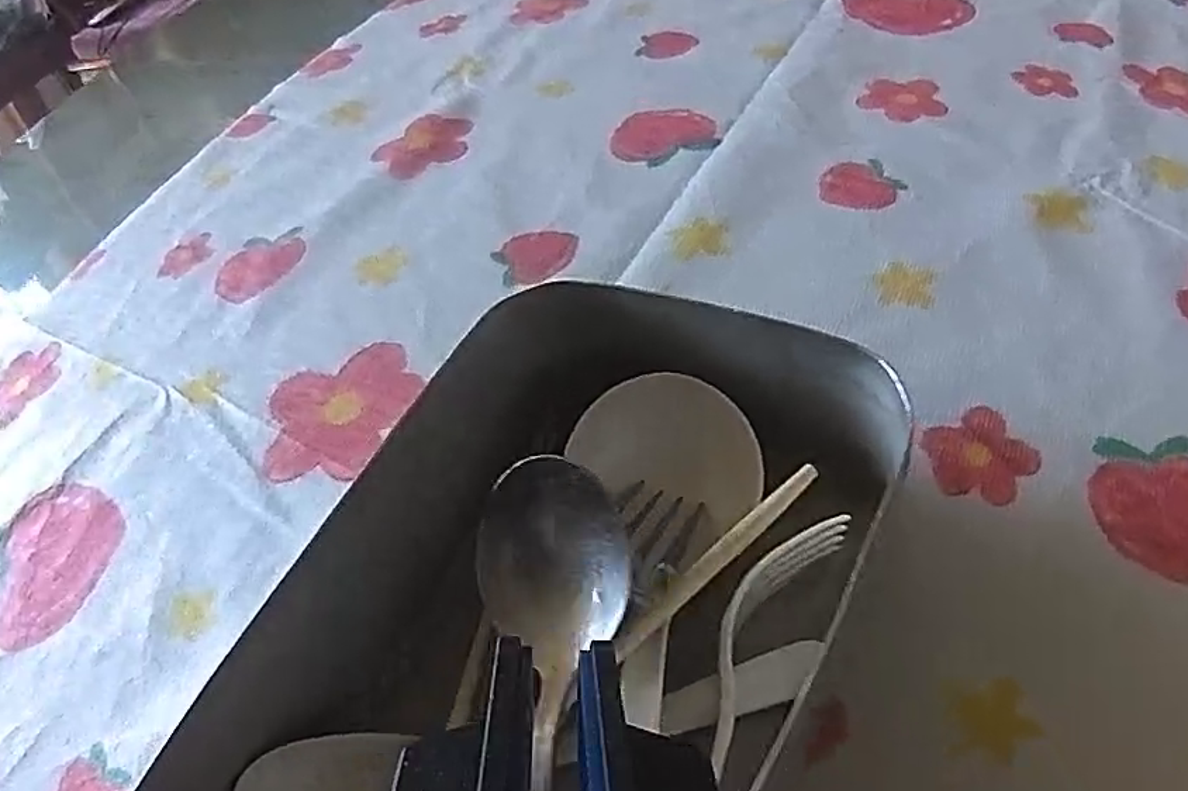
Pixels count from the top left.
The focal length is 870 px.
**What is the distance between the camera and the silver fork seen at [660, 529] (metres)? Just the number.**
0.227

